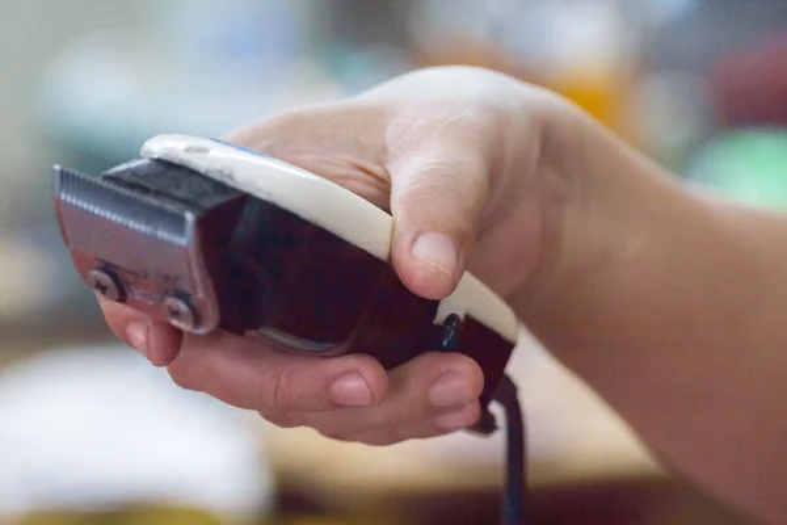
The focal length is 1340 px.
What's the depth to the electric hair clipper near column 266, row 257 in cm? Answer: 39.5
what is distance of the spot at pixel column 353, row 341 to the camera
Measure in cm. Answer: 42.6
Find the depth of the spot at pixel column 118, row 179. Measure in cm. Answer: 39.6
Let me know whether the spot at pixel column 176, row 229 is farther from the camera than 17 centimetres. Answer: Yes
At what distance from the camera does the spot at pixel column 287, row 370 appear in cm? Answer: 43.5
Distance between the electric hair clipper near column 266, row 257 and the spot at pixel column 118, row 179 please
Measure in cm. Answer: 5.0
